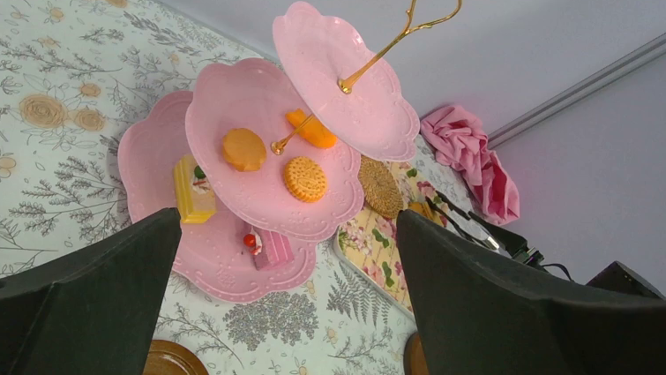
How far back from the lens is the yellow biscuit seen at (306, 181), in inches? 14.4 in
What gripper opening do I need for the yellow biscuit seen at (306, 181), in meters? 0.046 m
